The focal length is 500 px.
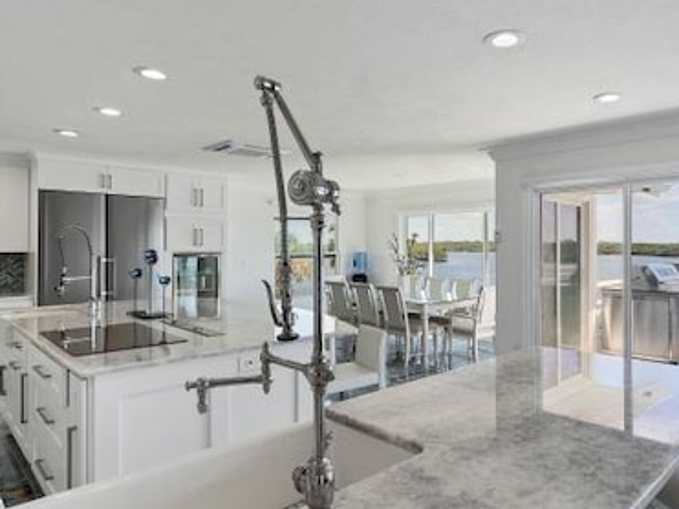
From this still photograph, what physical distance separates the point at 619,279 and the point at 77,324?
3.83 m

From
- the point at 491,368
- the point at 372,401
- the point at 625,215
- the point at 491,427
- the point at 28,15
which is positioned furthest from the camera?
the point at 625,215

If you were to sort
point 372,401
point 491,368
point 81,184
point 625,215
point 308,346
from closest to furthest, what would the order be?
point 372,401, point 491,368, point 308,346, point 625,215, point 81,184

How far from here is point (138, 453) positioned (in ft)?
7.62

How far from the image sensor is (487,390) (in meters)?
1.54

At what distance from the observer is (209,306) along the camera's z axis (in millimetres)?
3969

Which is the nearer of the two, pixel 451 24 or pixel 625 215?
pixel 451 24

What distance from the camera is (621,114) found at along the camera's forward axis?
316 cm

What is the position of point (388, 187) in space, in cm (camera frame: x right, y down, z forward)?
(85, -107, 792)

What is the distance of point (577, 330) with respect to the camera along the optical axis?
4307 millimetres

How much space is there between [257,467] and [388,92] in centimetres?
223

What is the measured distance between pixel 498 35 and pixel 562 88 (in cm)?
88

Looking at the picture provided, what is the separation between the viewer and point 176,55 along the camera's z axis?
98.7 inches

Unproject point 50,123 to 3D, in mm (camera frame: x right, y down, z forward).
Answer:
(-2021, -943, 3981)

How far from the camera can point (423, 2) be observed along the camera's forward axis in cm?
182

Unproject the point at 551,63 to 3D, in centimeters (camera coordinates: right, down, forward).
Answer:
(106, -95, 231)

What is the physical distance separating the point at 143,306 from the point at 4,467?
4.14 feet

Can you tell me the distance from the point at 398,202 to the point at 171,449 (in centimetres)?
631

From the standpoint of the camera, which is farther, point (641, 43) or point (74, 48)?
point (74, 48)

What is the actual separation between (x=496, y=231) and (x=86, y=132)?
3465 mm

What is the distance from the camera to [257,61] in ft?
8.25

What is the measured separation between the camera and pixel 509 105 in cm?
305

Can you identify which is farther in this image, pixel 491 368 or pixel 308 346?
pixel 308 346
